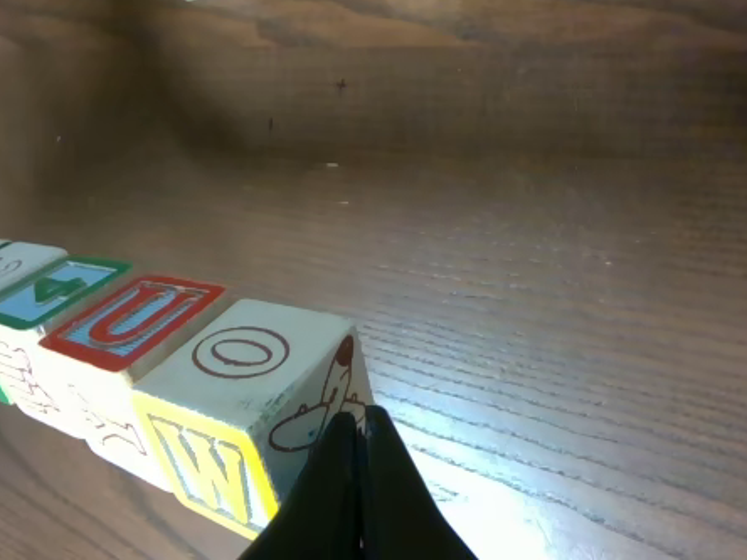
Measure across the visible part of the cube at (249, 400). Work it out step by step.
Actual span ≈ 4.2 cm
Endpoints: (173, 485), (328, 314)
Span in the image = √((328 - 173)² + (485 - 314)²) = 231 px
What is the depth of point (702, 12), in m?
0.185
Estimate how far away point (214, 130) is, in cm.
26.5
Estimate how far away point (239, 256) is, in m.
0.258
